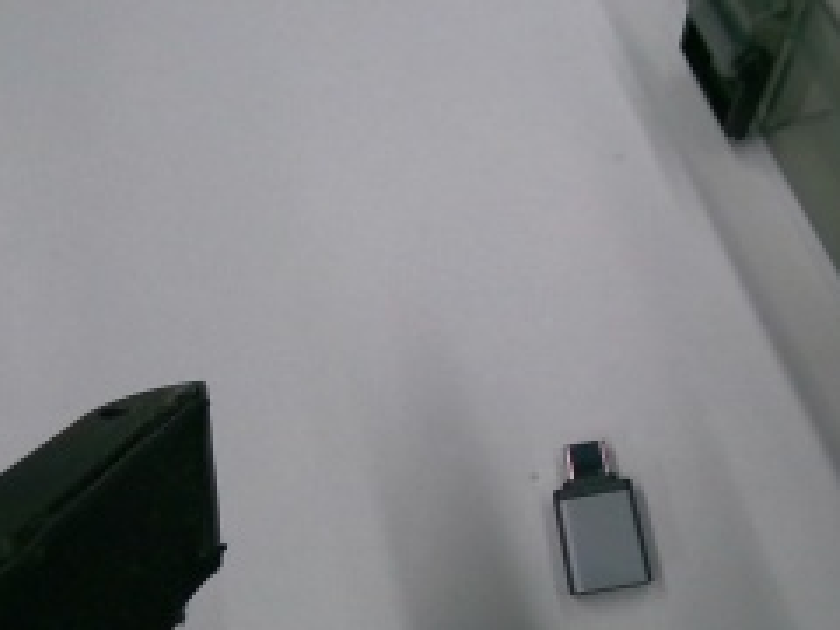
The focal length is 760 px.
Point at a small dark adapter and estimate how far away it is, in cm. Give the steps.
Position in the image: (607, 558)
Edge pixels: (583, 446), (612, 587)
Size in pixels = √((612 − 583)² + (587 − 446)²) = 144 px
Physical size ≈ 2.5 cm
Distance = focal length × physical size / size in pixels = 760 × 2.5 / 144 = 13.2 cm
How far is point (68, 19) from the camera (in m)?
0.197
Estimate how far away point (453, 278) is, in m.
0.160
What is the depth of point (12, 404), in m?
0.159
